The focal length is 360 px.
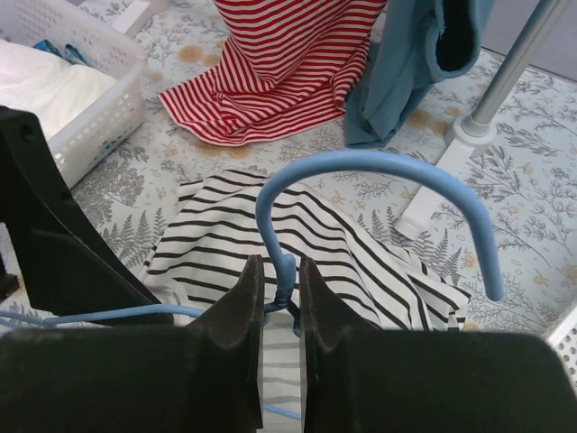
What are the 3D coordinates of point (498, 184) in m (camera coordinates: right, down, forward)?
(0.270, -0.046, 0.453)

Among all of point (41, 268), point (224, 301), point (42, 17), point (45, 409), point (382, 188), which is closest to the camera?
point (45, 409)

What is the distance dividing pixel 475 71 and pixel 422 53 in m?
0.264

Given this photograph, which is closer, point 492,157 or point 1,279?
point 1,279

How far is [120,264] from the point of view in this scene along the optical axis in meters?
0.172

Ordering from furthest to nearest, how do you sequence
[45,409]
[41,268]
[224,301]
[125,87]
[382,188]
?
[382,188] → [125,87] → [41,268] → [224,301] → [45,409]

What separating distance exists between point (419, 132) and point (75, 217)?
1.466 ft

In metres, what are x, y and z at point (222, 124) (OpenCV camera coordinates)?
(-0.088, -0.126, 0.467)

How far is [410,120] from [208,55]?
0.327m

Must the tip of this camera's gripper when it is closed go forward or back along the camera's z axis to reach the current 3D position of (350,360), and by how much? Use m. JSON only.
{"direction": "back", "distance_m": 0.113}

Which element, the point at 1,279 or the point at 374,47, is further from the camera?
the point at 374,47

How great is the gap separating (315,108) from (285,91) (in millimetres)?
48

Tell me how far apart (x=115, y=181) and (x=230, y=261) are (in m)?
0.210

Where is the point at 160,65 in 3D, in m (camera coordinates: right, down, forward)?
(-0.201, -0.241, 0.547)

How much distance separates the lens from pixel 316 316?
8.5cm

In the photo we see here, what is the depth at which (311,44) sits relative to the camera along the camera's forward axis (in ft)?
1.508

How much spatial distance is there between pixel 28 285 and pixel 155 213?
27.1cm

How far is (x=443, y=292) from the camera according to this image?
1.160 feet

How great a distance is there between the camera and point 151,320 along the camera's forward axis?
179 millimetres

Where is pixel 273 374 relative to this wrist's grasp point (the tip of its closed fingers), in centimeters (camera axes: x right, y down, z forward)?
(-1.3, 12.9, 18.9)

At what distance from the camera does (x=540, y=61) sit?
55.0 cm

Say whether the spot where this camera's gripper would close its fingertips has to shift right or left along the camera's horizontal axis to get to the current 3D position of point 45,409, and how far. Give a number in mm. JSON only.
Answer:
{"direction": "left", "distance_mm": 19}

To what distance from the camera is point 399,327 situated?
0.336 metres

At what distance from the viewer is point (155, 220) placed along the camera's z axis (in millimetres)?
437

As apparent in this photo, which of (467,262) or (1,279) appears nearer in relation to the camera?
(1,279)

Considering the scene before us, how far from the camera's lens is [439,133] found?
19.23 inches

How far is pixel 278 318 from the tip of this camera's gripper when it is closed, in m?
0.208
